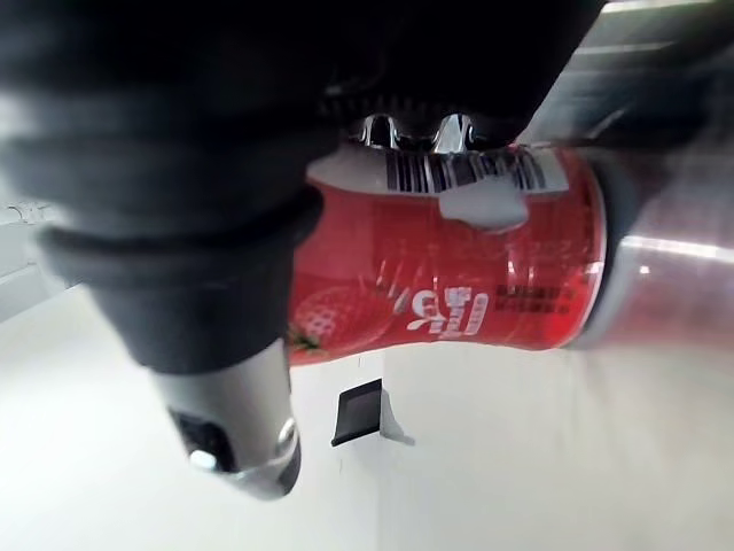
**Question:** does the camera sit more than 4 cm from the spot at (x=264, y=355)
[a] Yes
[b] No
**Answer:** [a] Yes

**Question:** For this image, determine the depth of the spot at (x=77, y=54).
[a] 1.5 cm
[b] 3.8 cm
[c] 6.1 cm
[d] 2.4 cm
**Answer:** [b] 3.8 cm

**Question:** Report the depth value at the spot at (x=408, y=167).
[a] 4.9 cm
[b] 9.9 cm
**Answer:** [b] 9.9 cm

**Question:** How far does the camera sit from the spot at (x=616, y=455)?
[a] 6.5 cm
[b] 13.4 cm
[c] 55.7 cm
[d] 27.3 cm
**Answer:** [b] 13.4 cm

**Question:** Estimate depth: the spot at (x=626, y=232).
[a] 11.2 cm
[b] 6.3 cm
**Answer:** [a] 11.2 cm

**Question:** closer to camera: the spot at (x=307, y=330) or the spot at (x=611, y=470)?
[a] the spot at (x=611, y=470)
[b] the spot at (x=307, y=330)
**Answer:** [b] the spot at (x=307, y=330)

